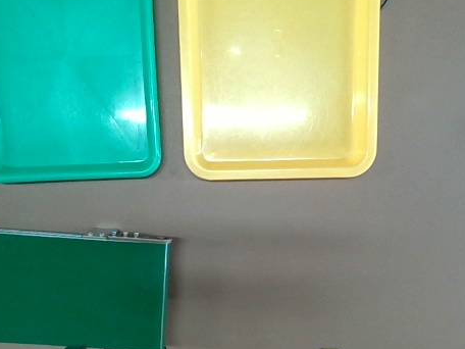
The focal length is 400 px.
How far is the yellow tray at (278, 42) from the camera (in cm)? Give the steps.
Actual size ≈ 26.3 cm
Edges: (182, 73), (376, 73)
Size in pixels = 376 - 182 = 194 px
Distance = focal length · actual size / size in pixels = 400 · 26.3 / 194 = 54.2 cm
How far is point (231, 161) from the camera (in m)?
0.563
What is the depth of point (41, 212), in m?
0.570
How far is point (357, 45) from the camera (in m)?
0.542
